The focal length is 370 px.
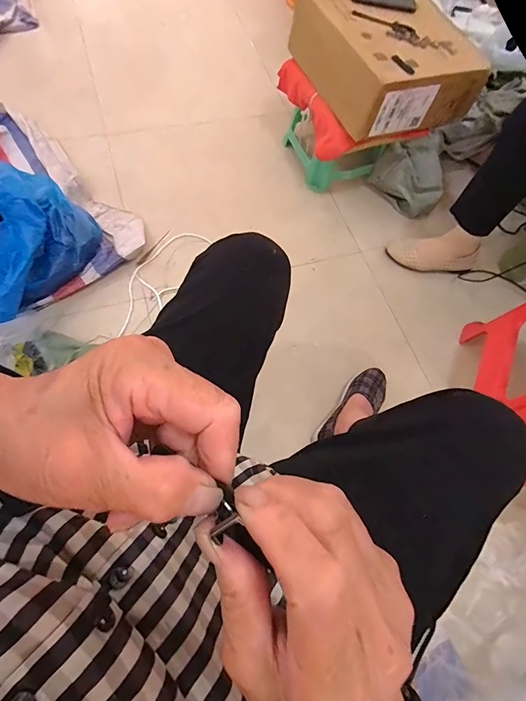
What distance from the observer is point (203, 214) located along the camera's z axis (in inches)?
40.72

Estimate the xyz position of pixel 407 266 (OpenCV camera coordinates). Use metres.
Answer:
(0.390, -0.227, 1.019)

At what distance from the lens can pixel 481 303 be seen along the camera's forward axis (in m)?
1.004

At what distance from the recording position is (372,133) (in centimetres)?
89.5

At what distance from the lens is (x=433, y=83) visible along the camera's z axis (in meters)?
0.845

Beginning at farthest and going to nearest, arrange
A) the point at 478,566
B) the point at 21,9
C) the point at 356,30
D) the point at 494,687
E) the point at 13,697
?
1. the point at 21,9
2. the point at 356,30
3. the point at 478,566
4. the point at 494,687
5. the point at 13,697

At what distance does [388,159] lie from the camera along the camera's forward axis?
109.5 centimetres

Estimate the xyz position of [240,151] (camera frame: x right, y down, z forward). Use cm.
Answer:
(-6.5, -57.6, 107.4)

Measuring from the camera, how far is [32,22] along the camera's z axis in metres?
1.354

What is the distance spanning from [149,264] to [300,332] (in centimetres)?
42.6

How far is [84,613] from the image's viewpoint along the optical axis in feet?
0.559

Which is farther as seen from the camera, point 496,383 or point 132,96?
point 132,96

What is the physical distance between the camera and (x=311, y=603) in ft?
0.358

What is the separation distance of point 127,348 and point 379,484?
1.144 ft

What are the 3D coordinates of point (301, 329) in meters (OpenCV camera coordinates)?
(0.092, -0.051, 0.909)

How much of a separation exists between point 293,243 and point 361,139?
292 mm

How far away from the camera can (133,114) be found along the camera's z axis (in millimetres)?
1423

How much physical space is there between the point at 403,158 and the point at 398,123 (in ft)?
0.651

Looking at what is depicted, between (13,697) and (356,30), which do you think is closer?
(13,697)

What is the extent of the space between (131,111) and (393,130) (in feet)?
3.413

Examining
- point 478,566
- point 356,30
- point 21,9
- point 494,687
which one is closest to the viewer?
point 494,687

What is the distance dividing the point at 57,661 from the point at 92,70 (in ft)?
5.739
